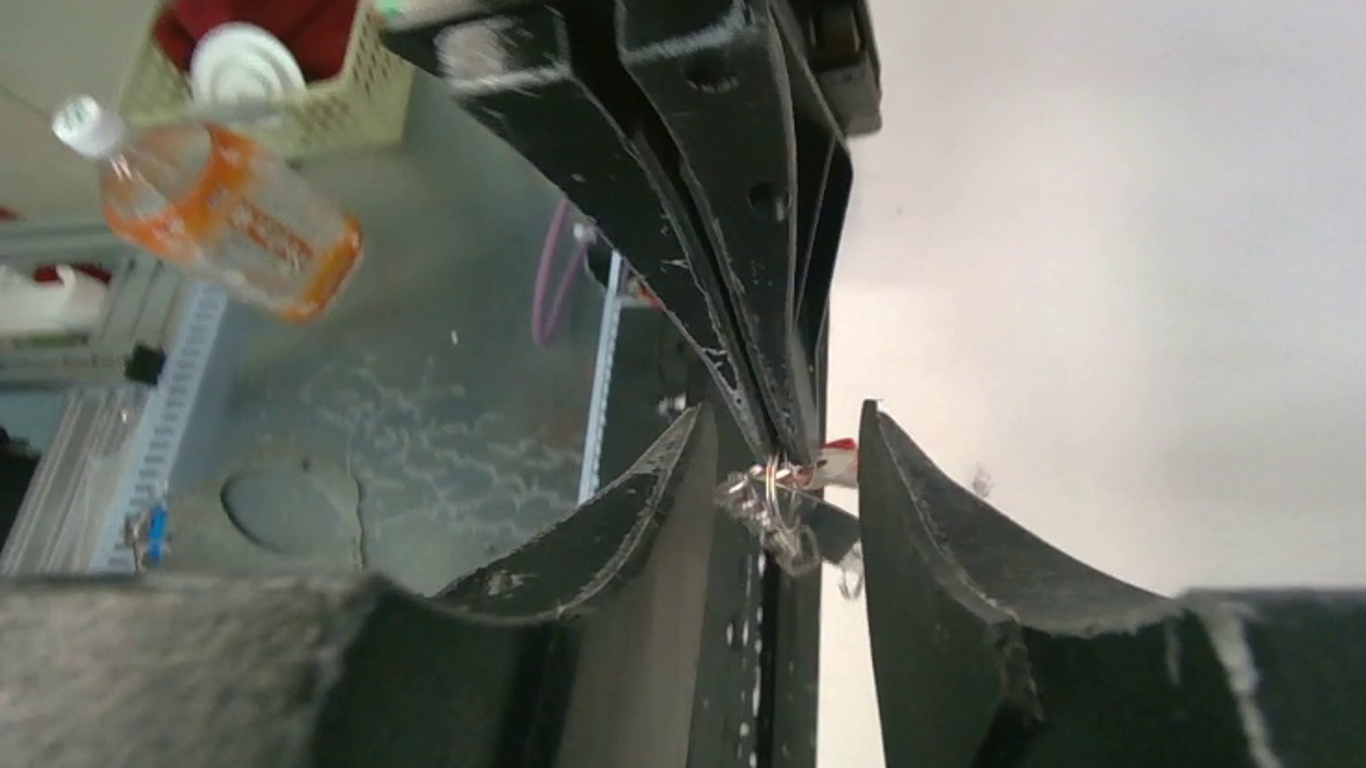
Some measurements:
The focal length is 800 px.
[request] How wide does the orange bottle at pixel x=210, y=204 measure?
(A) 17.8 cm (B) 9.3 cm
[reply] B
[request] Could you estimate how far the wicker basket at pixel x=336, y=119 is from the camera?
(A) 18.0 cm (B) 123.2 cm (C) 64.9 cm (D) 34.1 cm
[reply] C
